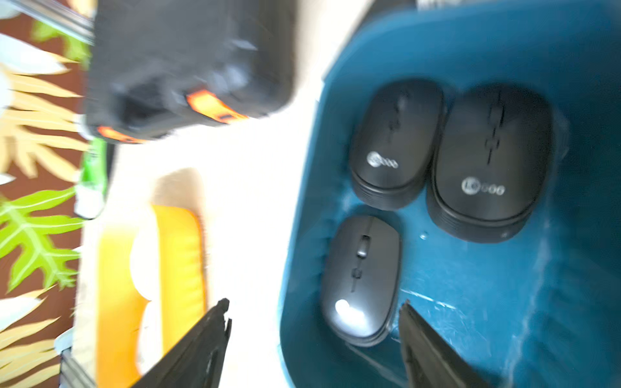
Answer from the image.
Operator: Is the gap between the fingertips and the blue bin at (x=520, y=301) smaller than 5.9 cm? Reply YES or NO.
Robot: NO.
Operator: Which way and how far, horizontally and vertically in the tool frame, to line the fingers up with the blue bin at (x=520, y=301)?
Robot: Right by 13.8 cm / down by 3.5 cm.
